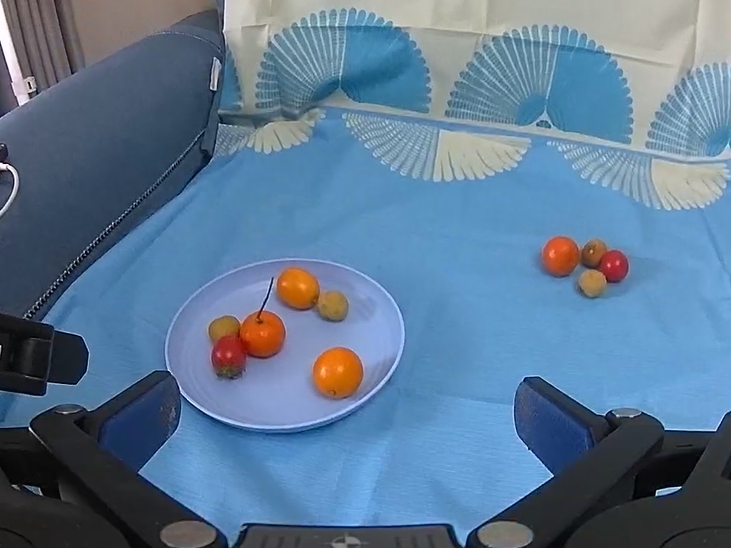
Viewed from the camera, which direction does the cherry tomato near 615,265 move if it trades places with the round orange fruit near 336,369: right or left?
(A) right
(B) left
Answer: (B) left
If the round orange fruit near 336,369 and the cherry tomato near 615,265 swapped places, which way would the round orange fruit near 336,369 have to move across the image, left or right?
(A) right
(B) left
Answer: (A) right
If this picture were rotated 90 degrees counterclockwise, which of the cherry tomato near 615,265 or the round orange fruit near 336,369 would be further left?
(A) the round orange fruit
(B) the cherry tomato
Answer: (B) the cherry tomato
